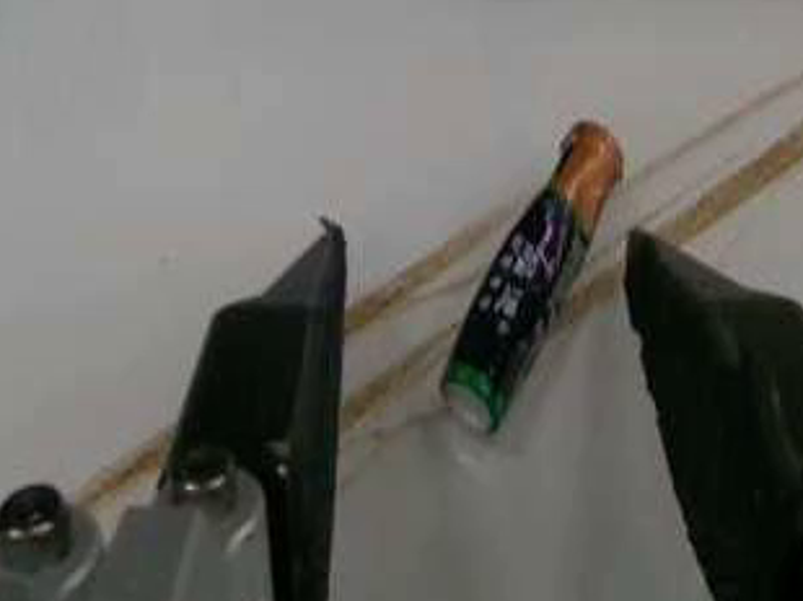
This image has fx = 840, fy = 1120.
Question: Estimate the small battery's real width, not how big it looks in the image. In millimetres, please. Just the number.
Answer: 13

